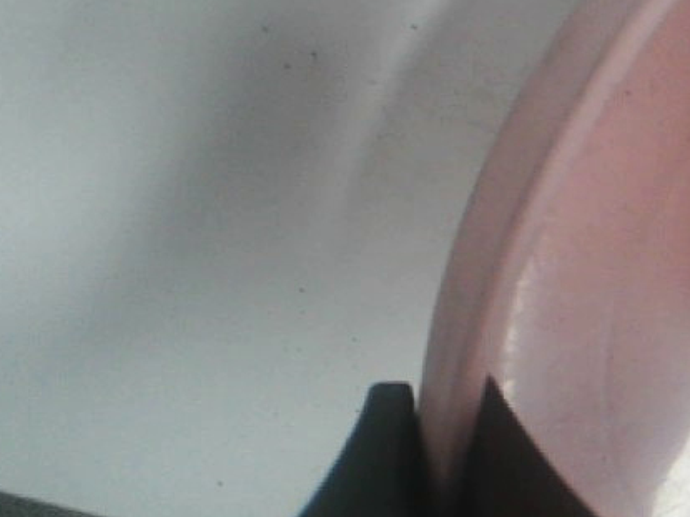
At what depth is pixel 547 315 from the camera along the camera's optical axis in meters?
0.109

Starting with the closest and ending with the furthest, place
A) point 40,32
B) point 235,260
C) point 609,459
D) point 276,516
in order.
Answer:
point 609,459
point 40,32
point 235,260
point 276,516

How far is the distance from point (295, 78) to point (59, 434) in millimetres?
93

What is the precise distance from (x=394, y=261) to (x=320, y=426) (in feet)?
0.152

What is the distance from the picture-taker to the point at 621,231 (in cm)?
11.0

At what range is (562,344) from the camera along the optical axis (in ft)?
0.367

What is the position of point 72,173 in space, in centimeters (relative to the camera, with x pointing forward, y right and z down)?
(17.1, -5.4, -1.7)

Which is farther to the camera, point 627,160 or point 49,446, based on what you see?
point 49,446

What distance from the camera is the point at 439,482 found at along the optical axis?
102 millimetres

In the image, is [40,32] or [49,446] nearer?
[40,32]

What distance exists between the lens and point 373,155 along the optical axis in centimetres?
19.3

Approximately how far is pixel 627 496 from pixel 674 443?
0.011 m

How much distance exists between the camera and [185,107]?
17.4 centimetres

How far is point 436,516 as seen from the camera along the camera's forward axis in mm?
104

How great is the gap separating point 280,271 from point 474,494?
0.111 meters

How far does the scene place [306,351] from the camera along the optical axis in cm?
20.3

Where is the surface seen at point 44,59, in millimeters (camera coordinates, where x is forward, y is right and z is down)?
(163, -57, -38)

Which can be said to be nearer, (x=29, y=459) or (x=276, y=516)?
(x=29, y=459)

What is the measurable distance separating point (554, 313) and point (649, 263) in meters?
0.016

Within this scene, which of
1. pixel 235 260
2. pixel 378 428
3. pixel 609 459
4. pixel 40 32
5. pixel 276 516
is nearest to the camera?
pixel 378 428

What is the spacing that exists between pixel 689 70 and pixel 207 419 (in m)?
0.139

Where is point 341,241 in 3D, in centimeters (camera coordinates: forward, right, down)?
(19.7, -0.1, -0.4)

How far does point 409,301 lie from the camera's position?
210mm
